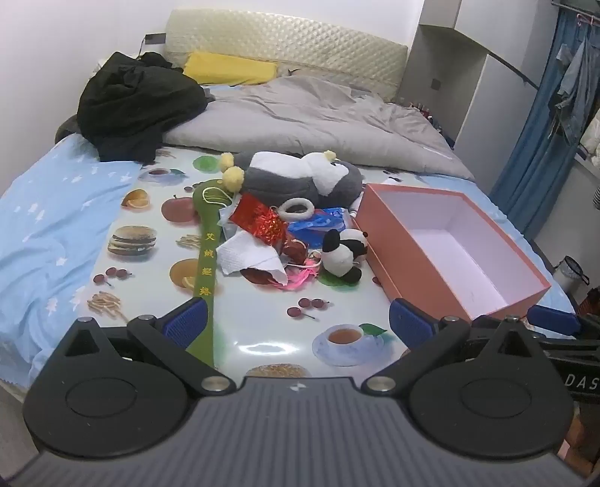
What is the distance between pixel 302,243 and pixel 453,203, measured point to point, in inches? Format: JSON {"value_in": 17}
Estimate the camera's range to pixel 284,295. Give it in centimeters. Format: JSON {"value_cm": 44}
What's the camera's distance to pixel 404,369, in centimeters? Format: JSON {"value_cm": 6}
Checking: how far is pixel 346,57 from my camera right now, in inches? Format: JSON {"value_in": 69}
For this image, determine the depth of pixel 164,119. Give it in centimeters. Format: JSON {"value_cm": 72}
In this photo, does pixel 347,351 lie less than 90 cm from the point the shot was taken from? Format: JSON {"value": true}
